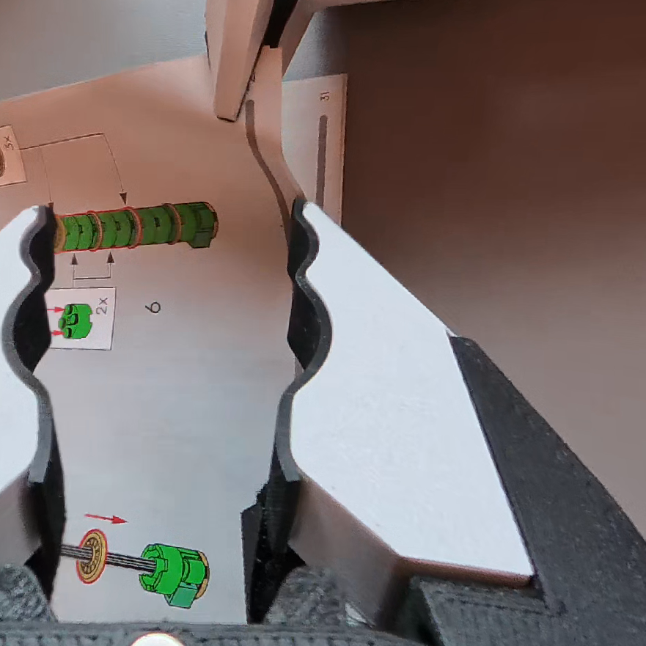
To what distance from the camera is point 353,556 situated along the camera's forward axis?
0.235 feet

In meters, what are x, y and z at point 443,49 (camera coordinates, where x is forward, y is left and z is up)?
(0.177, -0.032, 0.080)

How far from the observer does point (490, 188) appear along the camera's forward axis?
0.548 ft

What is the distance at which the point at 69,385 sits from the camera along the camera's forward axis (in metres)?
0.174

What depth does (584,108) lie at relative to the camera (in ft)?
0.548

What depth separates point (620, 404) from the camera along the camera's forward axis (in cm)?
15.4

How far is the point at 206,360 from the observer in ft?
0.554

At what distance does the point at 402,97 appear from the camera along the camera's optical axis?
17.6 centimetres

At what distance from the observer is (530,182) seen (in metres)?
0.166
